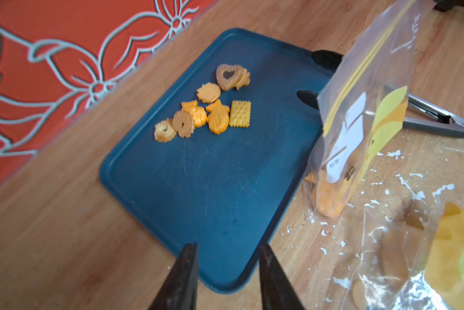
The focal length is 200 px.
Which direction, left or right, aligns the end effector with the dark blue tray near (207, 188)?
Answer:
Left.
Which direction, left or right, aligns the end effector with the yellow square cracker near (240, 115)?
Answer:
Right.
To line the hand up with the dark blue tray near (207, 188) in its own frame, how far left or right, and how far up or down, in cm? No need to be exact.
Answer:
Left 3 centimeters, down 9 centimeters.
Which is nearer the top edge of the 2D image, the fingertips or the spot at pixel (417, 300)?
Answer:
The fingertips.
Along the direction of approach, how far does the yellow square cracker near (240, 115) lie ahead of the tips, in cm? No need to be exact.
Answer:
24 centimeters.
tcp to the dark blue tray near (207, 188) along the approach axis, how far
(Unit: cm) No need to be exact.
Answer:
16 centimeters.
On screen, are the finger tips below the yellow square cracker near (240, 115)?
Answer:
Yes.
